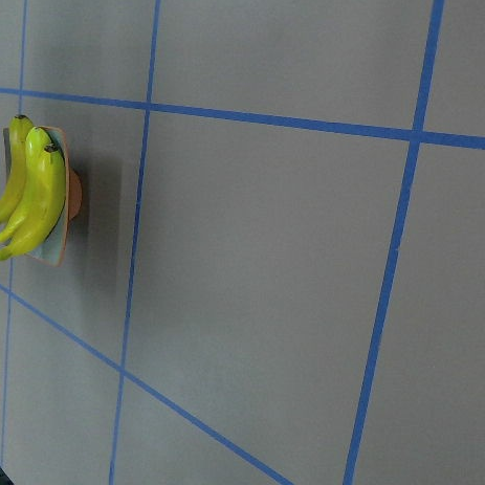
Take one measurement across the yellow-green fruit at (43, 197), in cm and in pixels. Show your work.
True size ~ 17.6 cm
Edge pixels: (17, 255), (62, 156)
Size in pixels = sqrt((62 - 17)**2 + (255 - 156)**2) = 109 px
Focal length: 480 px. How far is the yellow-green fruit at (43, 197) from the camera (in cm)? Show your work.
Depth = focal length * true size / size in pixels = 480 * 17.6 / 109 = 77.5 cm
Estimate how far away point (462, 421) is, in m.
0.42
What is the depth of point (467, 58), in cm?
40.4
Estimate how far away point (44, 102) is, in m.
0.86
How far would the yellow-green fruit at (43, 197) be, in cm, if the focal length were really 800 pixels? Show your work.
Depth = focal length * true size / size in pixels = 800 * 17.6 / 109 = 129.2 cm
